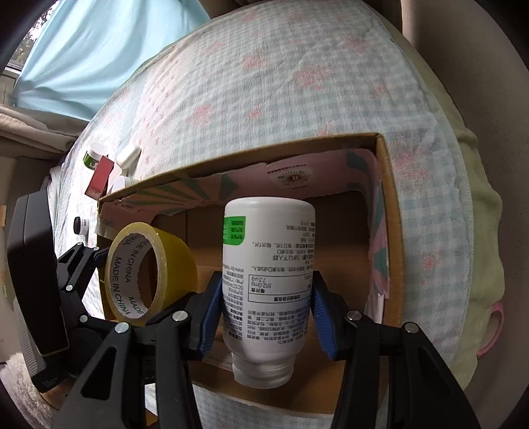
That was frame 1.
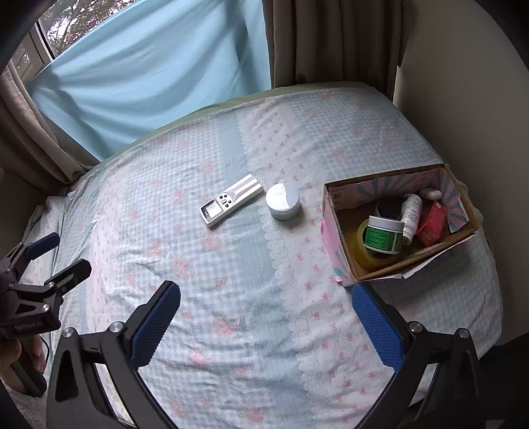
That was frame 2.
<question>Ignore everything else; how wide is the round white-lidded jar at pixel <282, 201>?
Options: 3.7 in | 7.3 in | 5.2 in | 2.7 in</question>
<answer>2.7 in</answer>
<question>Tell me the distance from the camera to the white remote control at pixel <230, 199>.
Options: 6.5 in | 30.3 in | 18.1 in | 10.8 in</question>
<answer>18.1 in</answer>
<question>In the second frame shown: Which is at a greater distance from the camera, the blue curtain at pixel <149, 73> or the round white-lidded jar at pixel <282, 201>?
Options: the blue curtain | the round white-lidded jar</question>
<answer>the blue curtain</answer>
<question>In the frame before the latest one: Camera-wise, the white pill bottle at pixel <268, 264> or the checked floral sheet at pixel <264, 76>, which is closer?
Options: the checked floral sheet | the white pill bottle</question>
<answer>the white pill bottle</answer>
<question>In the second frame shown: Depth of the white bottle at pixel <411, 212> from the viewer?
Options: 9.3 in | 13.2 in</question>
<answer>13.2 in</answer>
